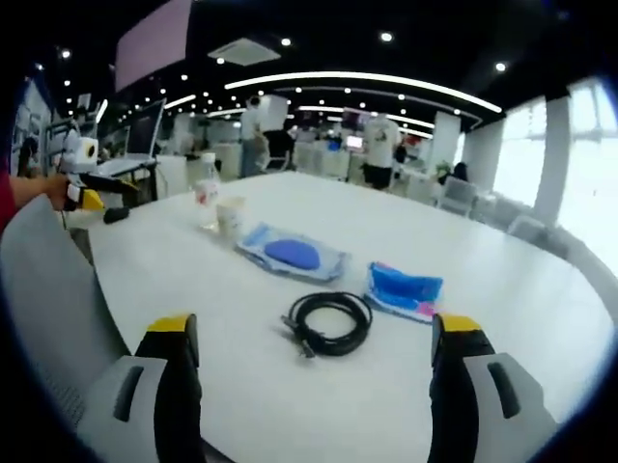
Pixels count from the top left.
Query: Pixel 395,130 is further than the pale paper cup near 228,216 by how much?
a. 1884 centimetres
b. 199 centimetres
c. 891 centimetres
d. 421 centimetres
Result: b
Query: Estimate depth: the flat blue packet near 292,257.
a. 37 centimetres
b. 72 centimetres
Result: a
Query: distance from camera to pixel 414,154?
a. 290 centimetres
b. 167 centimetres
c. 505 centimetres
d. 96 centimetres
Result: c
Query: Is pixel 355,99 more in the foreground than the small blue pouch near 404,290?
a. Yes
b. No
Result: b
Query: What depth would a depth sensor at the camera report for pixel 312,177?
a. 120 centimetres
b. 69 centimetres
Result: a
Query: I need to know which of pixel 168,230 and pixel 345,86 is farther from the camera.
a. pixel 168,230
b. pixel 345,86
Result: b
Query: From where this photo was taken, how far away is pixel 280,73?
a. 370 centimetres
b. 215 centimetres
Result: a
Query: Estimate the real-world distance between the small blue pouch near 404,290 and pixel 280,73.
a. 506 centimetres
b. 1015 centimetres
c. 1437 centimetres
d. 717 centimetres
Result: a
